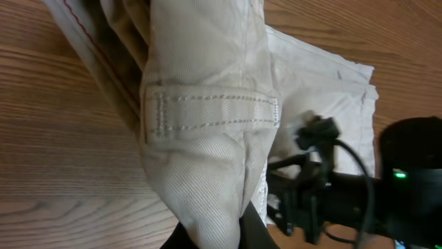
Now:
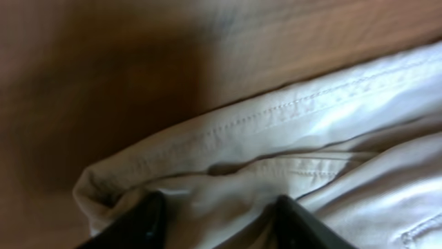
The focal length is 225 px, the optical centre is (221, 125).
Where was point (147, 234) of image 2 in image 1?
on the gripper
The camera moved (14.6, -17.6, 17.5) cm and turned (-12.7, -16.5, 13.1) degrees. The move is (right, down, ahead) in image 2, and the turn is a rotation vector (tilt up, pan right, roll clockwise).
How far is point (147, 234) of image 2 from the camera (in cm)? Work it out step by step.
In image 1: it moves with the camera, so can't triangulate
Depth by eye ≈ 7.5 cm
